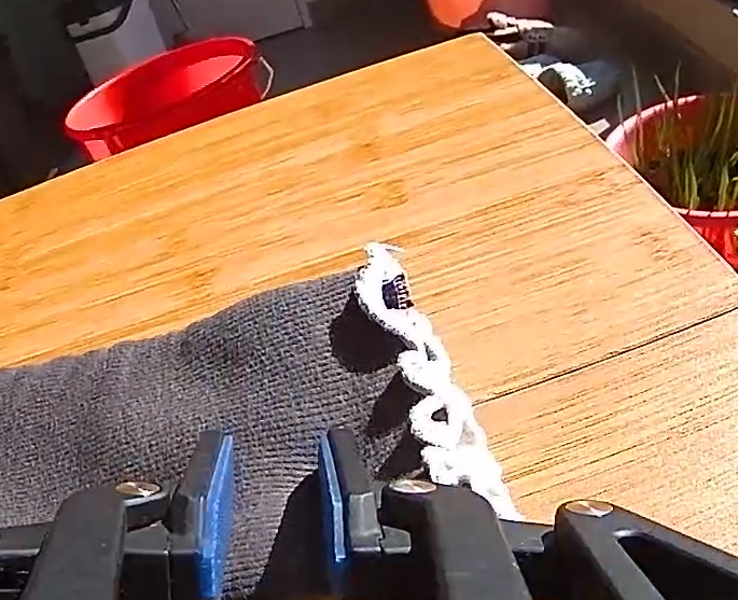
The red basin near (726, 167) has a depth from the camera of 96.7 centimetres.
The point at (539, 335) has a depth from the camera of 20.7 centimetres.
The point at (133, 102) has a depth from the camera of 135.4 centimetres.
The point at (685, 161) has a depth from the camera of 101.4 centimetres.
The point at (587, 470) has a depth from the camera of 16.8 centimetres.
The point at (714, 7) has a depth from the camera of 117.4 centimetres.
